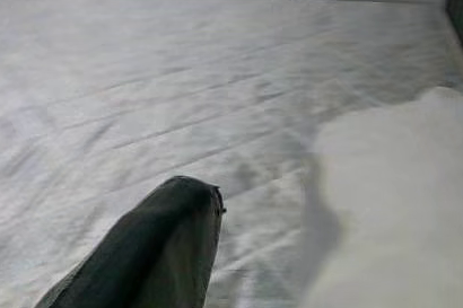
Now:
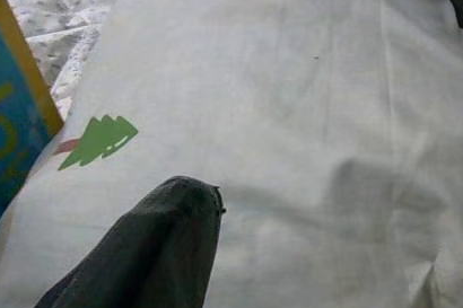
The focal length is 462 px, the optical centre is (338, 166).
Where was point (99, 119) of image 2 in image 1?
out of view
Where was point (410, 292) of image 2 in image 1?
out of view
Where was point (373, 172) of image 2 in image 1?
out of view
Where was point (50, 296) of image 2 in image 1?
on the gripper
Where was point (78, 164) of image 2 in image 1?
out of view
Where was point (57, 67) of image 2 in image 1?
out of view
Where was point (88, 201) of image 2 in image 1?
out of view
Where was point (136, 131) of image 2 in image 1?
out of view
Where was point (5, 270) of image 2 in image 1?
out of view
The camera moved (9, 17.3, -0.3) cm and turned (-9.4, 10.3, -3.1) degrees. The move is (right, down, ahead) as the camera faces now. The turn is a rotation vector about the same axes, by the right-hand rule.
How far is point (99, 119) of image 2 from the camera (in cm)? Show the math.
In image 1: out of view, so can't triangulate
Depth by eye ~ 28.2 cm
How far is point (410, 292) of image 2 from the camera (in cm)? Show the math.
In image 1: out of view, so can't triangulate
Depth by eye ~ 23.8 cm
